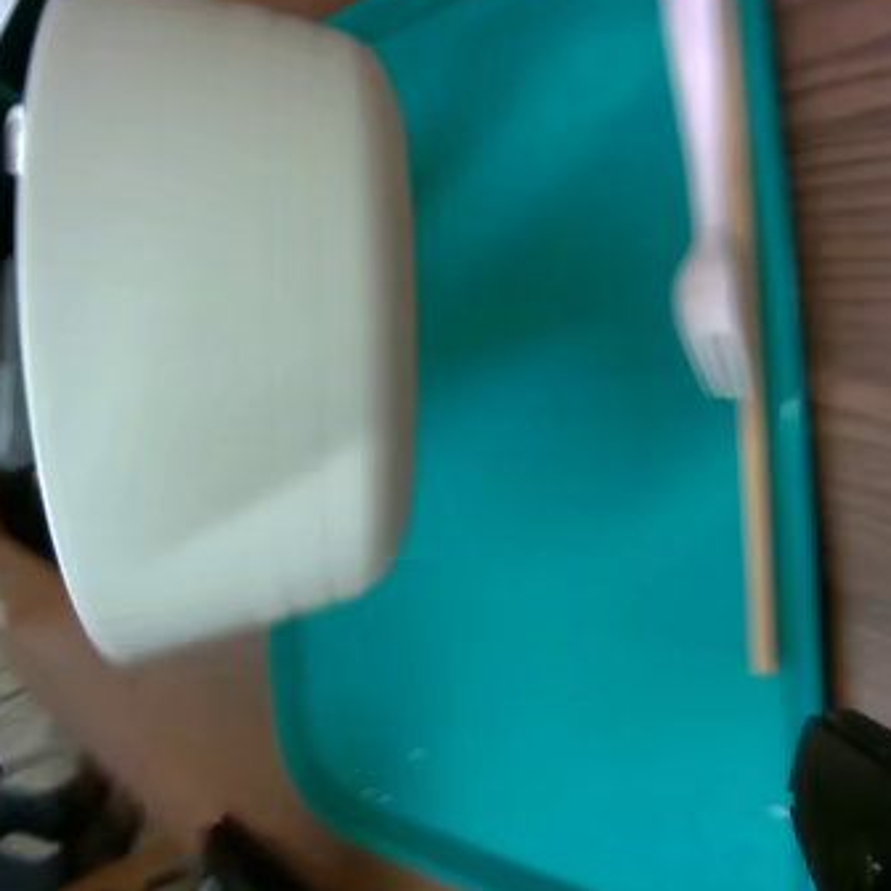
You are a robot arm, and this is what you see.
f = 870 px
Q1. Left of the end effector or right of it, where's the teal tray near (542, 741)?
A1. Right

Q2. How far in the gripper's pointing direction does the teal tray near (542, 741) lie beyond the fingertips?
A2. 21.6 cm

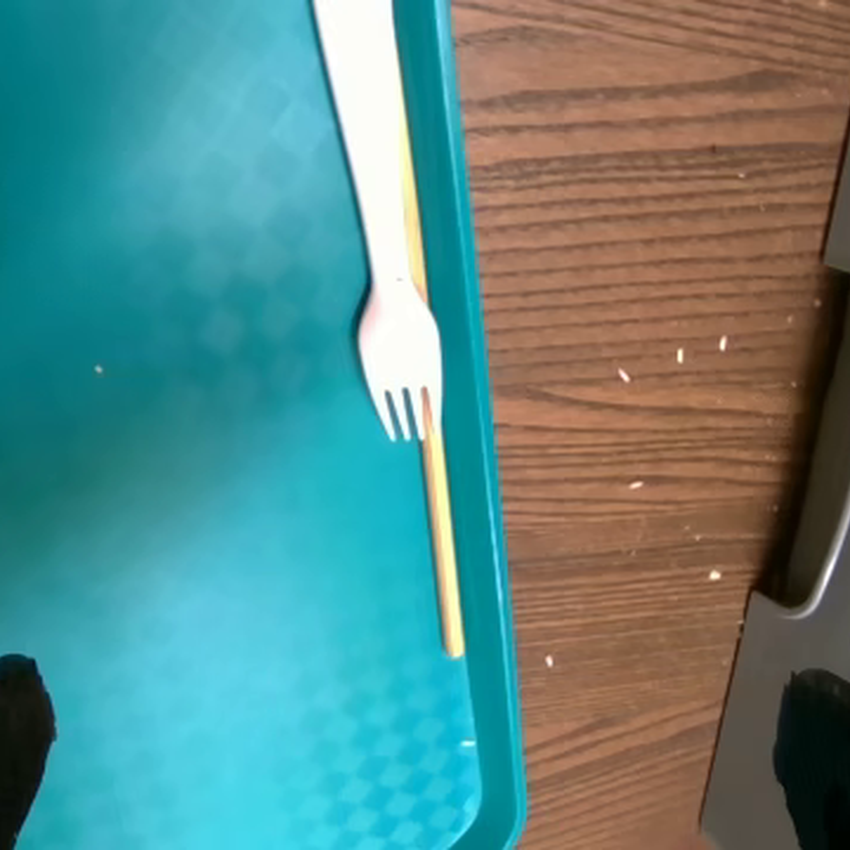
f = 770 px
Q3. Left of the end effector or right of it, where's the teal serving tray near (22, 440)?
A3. Left

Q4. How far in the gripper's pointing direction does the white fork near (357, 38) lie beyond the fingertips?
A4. 16.8 cm

